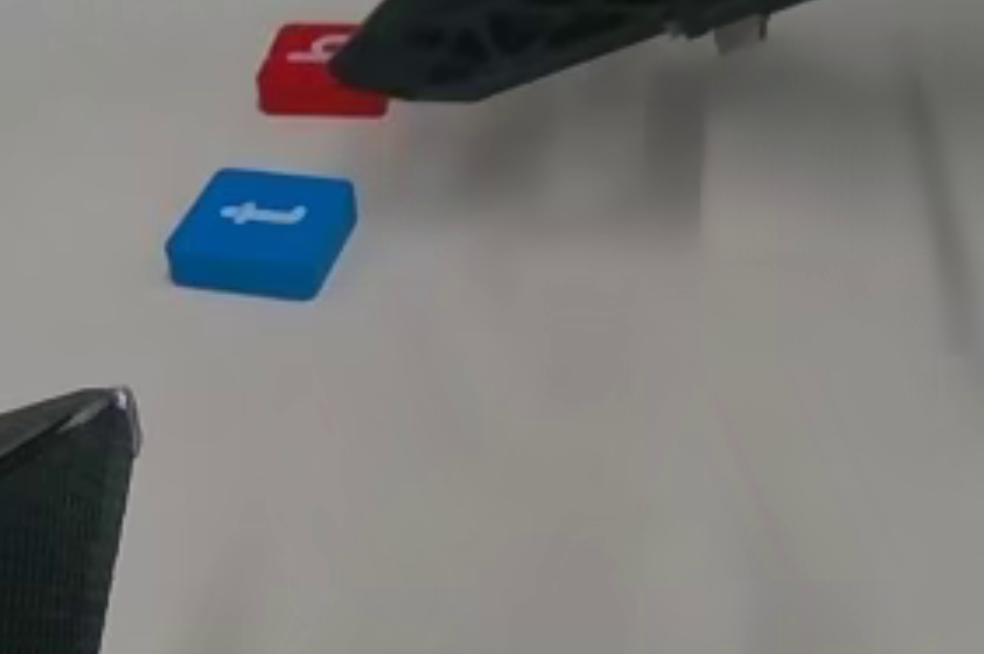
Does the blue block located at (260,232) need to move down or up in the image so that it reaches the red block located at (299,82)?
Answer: up
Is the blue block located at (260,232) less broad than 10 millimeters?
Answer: No
